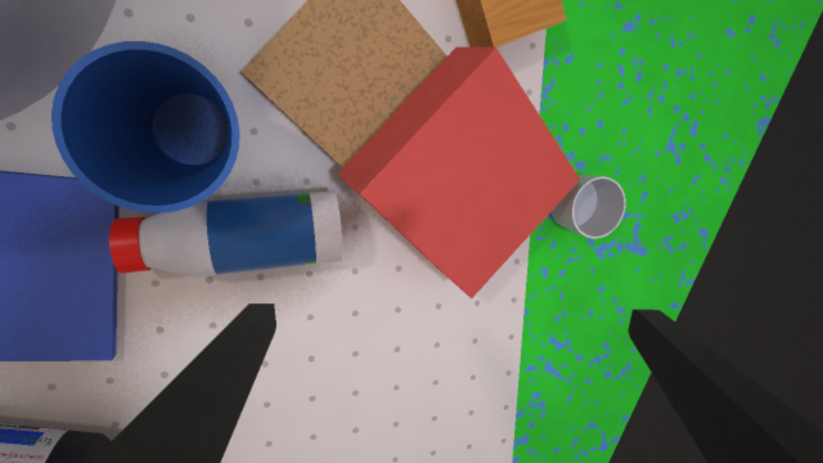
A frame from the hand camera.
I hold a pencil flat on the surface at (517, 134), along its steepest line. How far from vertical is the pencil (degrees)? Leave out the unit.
78
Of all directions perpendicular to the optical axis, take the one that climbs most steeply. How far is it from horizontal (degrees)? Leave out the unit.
20
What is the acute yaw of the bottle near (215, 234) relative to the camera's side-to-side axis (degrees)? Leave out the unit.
2
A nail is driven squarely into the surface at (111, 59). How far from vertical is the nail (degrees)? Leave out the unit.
83
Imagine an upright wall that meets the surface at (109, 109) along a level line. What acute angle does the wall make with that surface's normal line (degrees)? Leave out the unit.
84
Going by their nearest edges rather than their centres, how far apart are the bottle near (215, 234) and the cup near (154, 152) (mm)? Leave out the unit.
13
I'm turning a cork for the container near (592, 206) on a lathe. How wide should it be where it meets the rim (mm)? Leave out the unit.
41
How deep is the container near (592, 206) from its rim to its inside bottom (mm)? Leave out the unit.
27
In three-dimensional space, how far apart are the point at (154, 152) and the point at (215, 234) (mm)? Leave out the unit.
58
